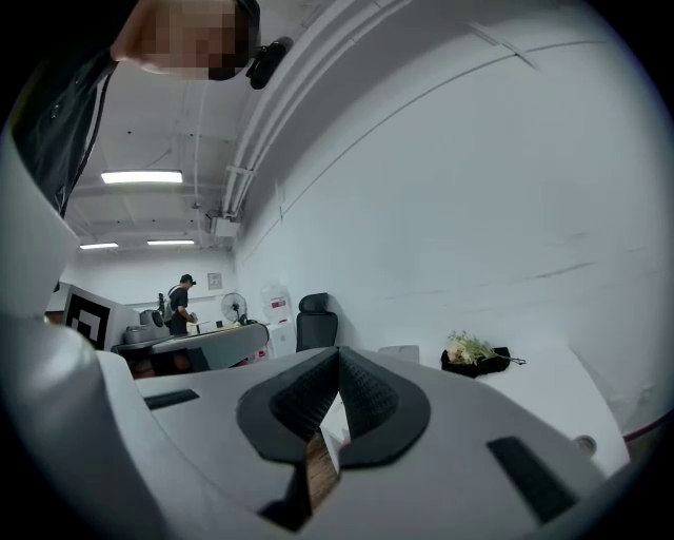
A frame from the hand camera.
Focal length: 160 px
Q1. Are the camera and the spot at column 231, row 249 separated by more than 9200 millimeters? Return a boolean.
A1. false

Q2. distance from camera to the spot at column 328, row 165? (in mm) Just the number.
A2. 1228

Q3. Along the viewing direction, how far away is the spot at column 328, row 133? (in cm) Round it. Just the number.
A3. 121

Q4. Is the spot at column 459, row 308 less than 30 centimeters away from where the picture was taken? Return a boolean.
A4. false

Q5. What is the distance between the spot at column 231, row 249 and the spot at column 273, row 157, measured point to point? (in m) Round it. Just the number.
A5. 3.82

